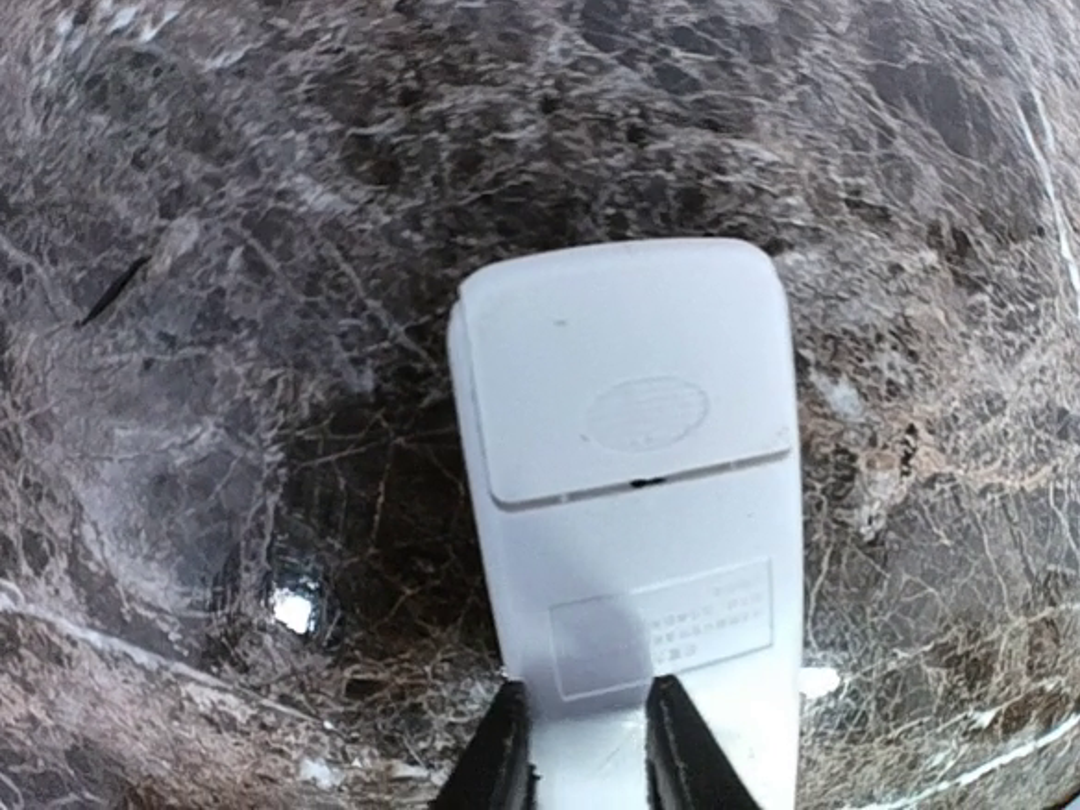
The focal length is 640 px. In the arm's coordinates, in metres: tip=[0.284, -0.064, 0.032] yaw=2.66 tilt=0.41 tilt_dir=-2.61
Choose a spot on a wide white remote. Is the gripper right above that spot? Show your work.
Wide white remote: at (622, 370)
Spot straight below the gripper: (586, 695)
Offset right in the picture ~ 0.006 m
Offset up in the picture ~ 0.054 m
Picture right, in the arm's axes = (cos(yaw), sin(yaw)) = (cos(2.66), sin(2.66)) = (-0.886, 0.463)
Picture up, in the arm's axes = (-sin(yaw), cos(yaw)) = (-0.463, -0.886)
Move = offset right * picture right + offset up * picture up = 0.006 * (-0.886, 0.463) + 0.054 * (-0.463, -0.886) = (-0.030, -0.045) m
Goal = tip + move = (0.284, -0.064) + (-0.030, -0.045) = (0.254, -0.109) m
Distance to move = sqrt((-0.030)**2 + (-0.045)**2) = 0.054 m
Lined up (within 0.02 m)? 0.054 >= 0.02, so no
